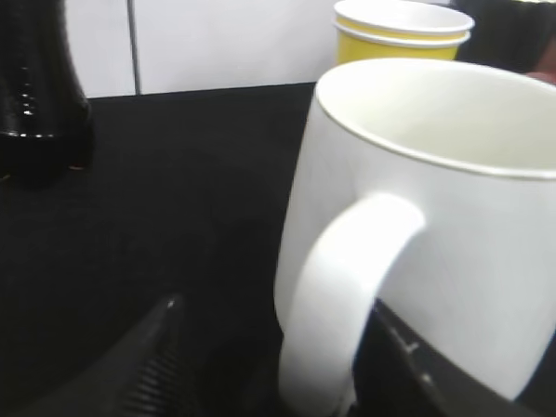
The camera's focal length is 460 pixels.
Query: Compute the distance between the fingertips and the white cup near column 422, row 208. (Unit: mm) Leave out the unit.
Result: 52
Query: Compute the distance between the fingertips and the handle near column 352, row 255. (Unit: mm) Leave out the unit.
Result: 40
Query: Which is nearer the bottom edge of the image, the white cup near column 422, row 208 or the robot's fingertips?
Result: the robot's fingertips
